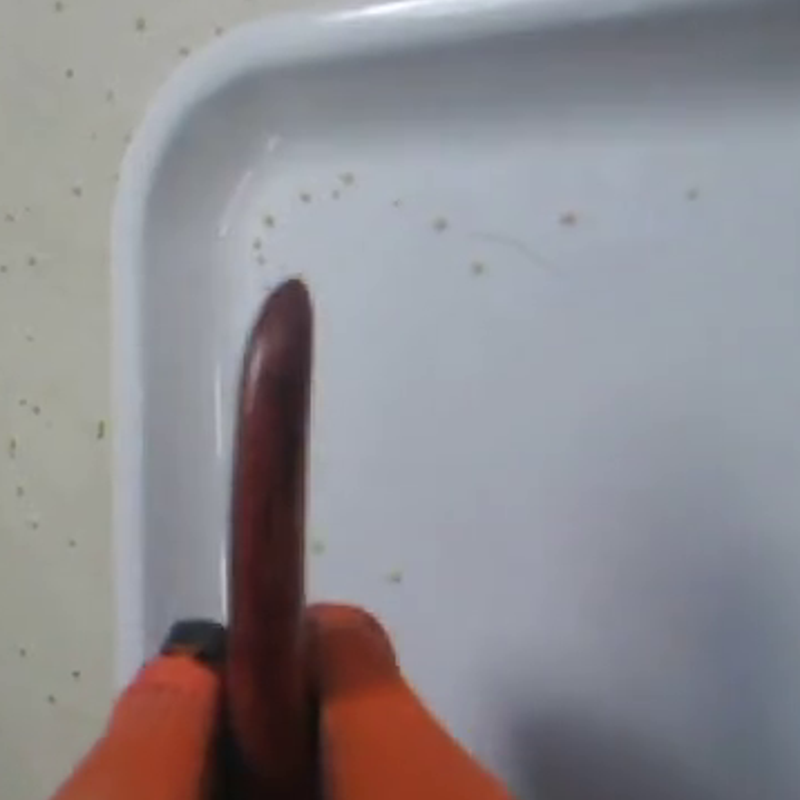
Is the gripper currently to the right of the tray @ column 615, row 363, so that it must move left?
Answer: No
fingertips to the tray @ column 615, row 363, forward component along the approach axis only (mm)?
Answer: Roughly 39mm ahead of the tips.
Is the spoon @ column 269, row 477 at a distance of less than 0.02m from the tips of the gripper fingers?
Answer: No
